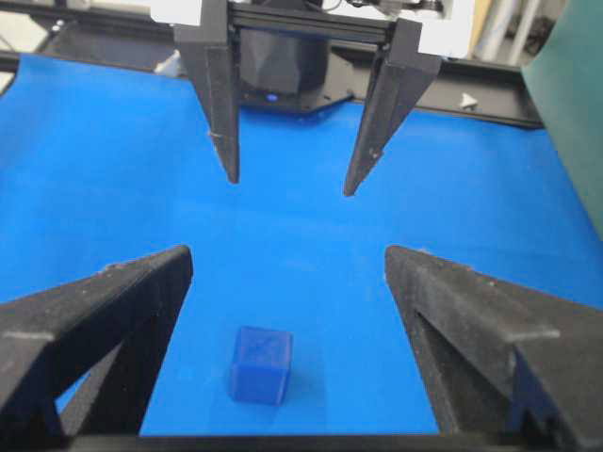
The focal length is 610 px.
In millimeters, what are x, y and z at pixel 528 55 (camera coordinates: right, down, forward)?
(957, -742, 2531)

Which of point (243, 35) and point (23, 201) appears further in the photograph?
point (243, 35)

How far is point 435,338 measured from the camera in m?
0.130

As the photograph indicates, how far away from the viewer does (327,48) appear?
75.0 centimetres

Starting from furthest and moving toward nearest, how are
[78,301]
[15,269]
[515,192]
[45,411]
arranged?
[515,192], [15,269], [78,301], [45,411]

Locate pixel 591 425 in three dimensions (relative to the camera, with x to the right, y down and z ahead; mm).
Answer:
(37, 24, 78)

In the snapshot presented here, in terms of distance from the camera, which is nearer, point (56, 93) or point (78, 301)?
point (78, 301)

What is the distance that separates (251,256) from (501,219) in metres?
0.277

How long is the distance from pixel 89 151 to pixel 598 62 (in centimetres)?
58.6

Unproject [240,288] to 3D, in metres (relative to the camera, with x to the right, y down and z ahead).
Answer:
(-0.048, 0.047, 0.522)

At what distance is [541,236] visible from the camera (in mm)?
636

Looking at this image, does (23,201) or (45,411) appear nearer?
(45,411)

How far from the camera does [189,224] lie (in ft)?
1.874

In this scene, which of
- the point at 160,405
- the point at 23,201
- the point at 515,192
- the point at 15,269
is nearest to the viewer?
the point at 160,405

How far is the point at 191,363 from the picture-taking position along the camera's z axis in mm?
457

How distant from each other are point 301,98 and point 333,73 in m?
0.082

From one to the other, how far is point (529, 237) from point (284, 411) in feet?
1.112

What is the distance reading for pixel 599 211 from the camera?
0.648 m

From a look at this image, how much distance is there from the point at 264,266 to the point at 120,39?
462mm

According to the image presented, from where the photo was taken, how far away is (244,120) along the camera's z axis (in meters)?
0.722

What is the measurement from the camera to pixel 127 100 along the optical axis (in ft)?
2.336

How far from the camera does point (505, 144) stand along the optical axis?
29.89 inches

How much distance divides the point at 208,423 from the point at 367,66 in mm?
618
